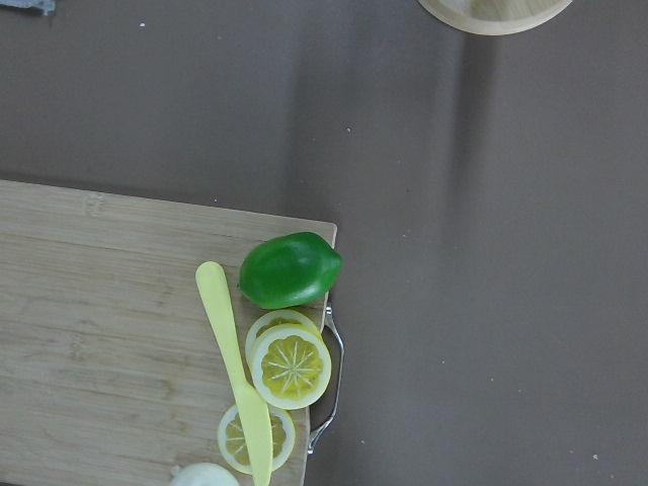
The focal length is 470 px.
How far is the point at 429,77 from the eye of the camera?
0.366 m

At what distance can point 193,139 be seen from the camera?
0.368 metres

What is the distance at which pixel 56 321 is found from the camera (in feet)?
1.154

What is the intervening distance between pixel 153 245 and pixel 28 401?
6.00 inches

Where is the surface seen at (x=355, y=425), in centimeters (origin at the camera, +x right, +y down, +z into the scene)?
(2.4, 14.1, 35.8)

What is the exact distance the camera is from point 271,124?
36.7cm

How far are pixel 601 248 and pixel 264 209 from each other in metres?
0.265

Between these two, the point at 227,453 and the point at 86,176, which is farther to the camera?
the point at 86,176

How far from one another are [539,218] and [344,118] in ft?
0.559

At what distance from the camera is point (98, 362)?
352 mm

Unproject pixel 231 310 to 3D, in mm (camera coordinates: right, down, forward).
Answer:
(-67, 50, 336)

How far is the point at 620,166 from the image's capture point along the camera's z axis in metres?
0.364

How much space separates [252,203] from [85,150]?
13.9cm

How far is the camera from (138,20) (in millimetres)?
367

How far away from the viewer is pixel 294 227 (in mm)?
342

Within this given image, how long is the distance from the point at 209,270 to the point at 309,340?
8.7 centimetres

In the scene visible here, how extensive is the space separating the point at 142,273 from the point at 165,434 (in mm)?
122

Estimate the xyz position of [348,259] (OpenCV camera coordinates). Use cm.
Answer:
(1.9, 1.4, 36.4)

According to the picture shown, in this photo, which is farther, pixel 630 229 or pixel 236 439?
pixel 630 229

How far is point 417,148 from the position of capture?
0.366 meters

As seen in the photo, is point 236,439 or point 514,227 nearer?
point 236,439
